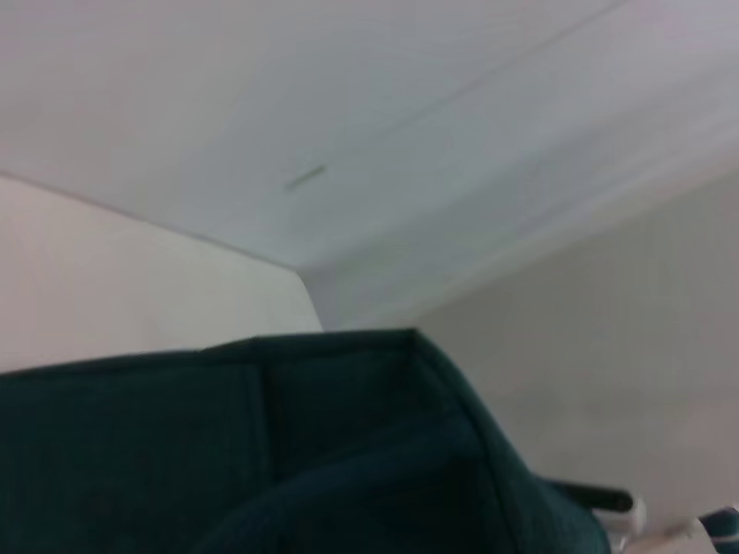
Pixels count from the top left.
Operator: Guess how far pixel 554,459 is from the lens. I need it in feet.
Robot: approximately 4.8ft
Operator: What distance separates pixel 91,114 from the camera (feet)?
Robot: approximately 1.4ft
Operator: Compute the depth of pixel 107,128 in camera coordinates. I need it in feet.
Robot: approximately 1.5ft
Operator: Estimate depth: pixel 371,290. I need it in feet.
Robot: approximately 3.7ft
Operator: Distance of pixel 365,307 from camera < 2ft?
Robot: nope
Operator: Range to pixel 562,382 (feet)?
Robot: approximately 4.7ft
